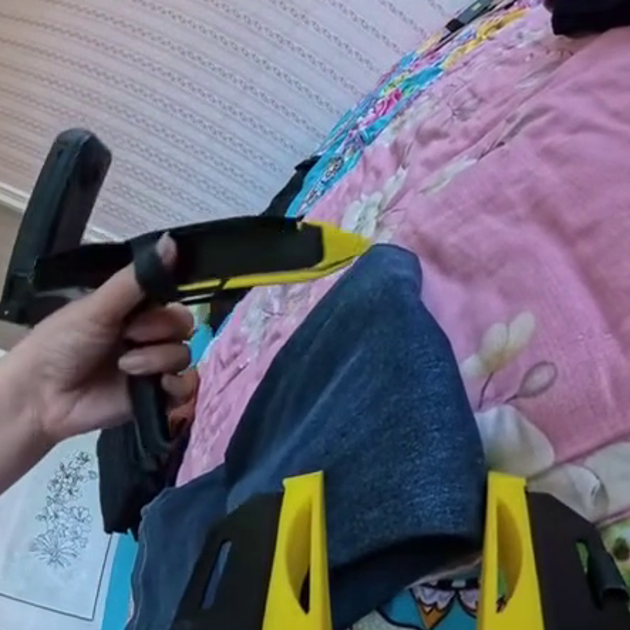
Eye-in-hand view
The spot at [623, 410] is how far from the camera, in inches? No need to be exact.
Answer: 5
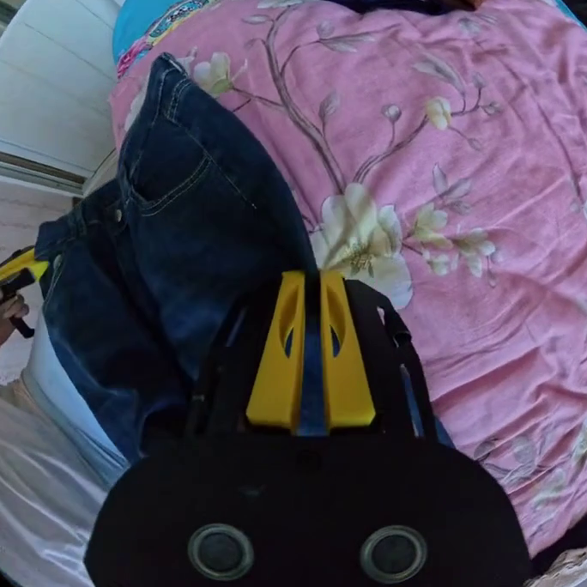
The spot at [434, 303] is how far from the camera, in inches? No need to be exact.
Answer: 7
